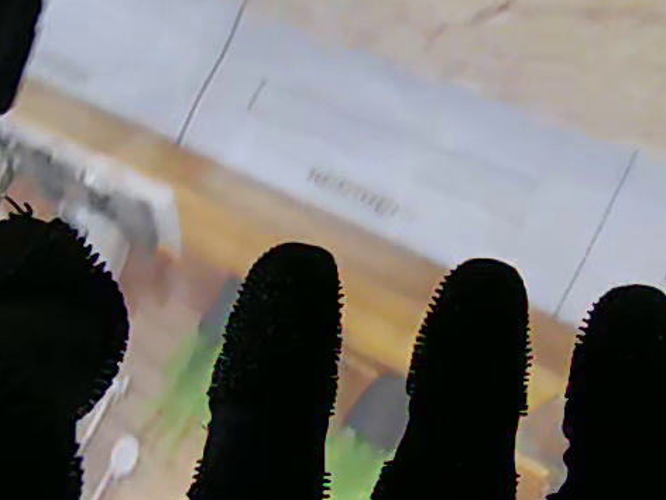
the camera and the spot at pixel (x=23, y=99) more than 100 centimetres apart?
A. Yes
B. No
B
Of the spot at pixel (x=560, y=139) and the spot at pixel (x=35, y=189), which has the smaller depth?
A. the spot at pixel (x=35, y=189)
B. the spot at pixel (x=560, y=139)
B
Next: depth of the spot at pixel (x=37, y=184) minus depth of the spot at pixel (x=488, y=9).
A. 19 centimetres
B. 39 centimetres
B
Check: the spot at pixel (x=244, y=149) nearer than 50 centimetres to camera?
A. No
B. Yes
A
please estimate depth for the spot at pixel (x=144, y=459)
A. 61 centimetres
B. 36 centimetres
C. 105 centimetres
A
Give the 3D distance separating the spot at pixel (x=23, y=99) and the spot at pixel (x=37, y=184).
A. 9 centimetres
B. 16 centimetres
A
